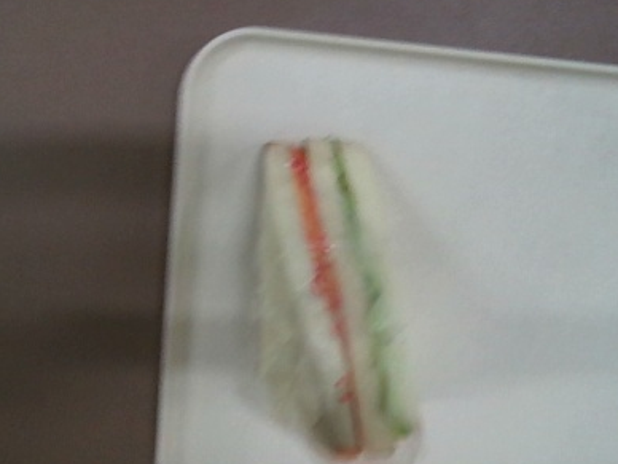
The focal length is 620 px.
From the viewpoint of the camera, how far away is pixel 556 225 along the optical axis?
1.069ft

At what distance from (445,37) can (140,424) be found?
10.33 inches

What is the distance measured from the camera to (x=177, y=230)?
1.034ft

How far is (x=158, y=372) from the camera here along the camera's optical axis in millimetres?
337

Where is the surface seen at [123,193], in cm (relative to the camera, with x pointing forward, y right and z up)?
(31.4, -9.6, 2.0)

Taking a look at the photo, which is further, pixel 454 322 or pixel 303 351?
pixel 454 322

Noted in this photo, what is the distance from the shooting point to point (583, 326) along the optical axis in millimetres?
339

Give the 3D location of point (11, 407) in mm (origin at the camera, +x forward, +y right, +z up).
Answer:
(339, -170, -101)

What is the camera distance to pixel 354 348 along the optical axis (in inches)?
9.79

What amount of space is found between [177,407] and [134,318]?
0.182 ft

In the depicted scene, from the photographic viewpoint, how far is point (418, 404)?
345 mm

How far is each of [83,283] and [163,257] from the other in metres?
0.05

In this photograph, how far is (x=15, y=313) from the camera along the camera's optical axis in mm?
326

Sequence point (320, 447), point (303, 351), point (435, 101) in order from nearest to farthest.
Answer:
point (320, 447)
point (303, 351)
point (435, 101)

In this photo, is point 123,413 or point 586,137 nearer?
point 586,137

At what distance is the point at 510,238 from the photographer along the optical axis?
326mm

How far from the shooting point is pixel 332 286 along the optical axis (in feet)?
0.87

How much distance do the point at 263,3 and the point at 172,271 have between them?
0.14m

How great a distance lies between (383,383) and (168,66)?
18.1cm

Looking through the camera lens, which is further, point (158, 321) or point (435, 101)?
point (158, 321)

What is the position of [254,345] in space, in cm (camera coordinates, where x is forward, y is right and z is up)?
(33.2, -3.0, -6.1)

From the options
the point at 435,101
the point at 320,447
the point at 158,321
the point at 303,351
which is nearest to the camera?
the point at 320,447

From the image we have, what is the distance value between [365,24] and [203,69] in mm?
81
